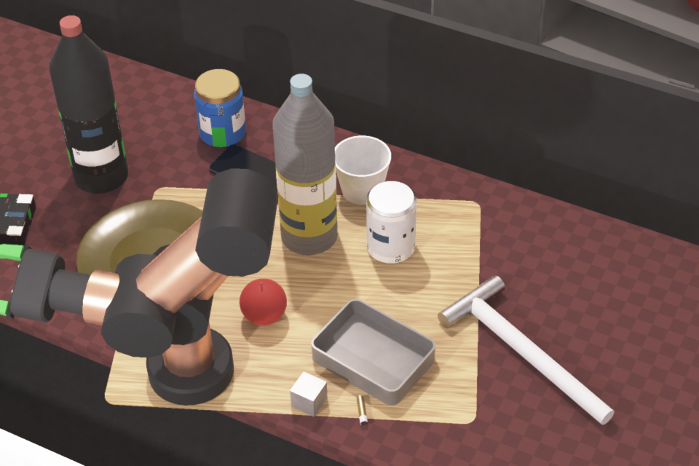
please estimate depth for the bottle at (306,170) Answer: 2.01 m
please estimate depth for the battery at (362,410) Answer: 1.93 m
please estimate depth for pixel (395,329) Answer: 2.02 m
please estimate depth for the jar at (220,108) Answer: 2.24 m
please estimate depth for pixel (316,222) Answer: 2.09 m
please estimate depth for the hammer at (522,344) Answer: 1.98 m
Could you check if pixel (657,263) is closer to the camera than 4 m? Answer: yes
Does pixel (81,176) sit beyond the 1.7 m mark from the camera? Answer: yes
